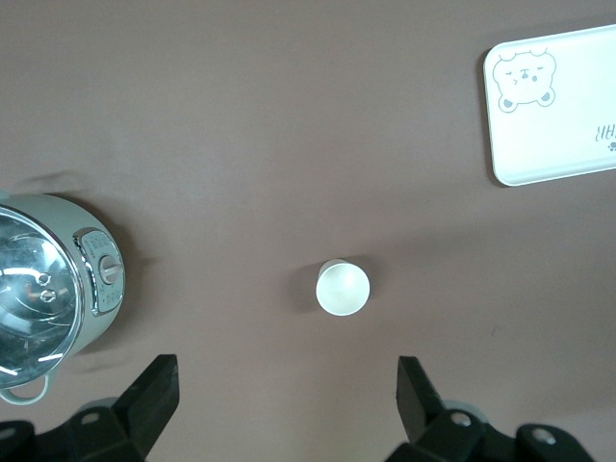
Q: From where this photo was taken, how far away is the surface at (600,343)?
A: approximately 25.9 in
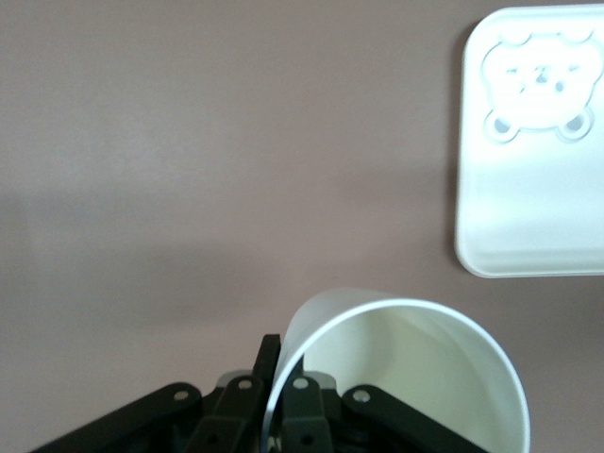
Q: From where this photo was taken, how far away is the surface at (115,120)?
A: approximately 12.4 in
